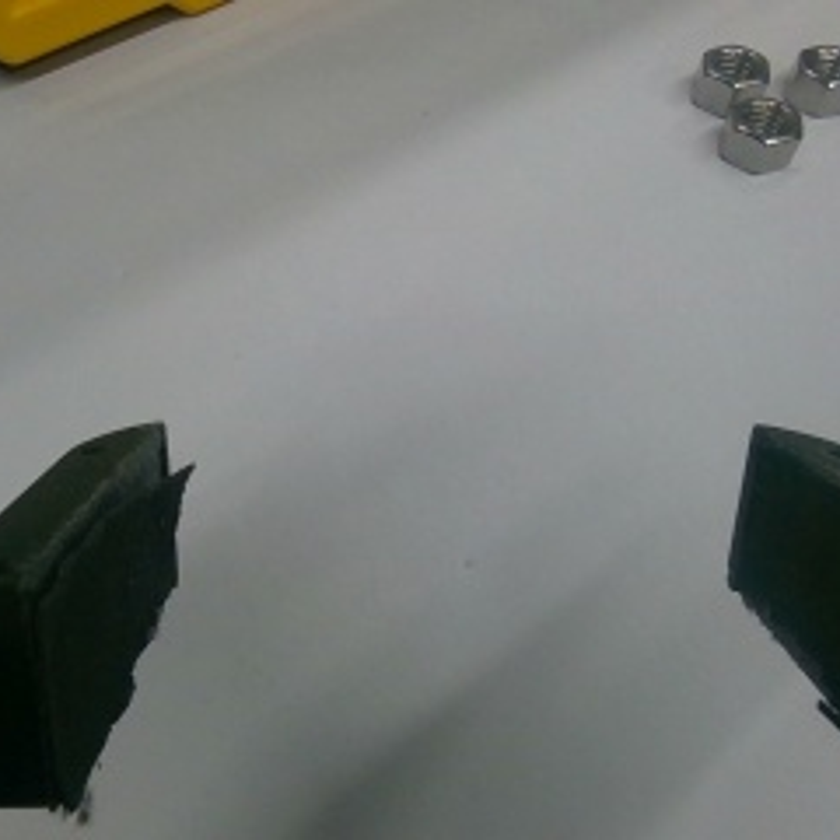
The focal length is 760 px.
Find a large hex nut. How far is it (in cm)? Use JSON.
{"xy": [761, 131], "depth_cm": 23.0}
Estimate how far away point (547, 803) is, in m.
0.147
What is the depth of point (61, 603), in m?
0.068
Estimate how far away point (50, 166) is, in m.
0.245
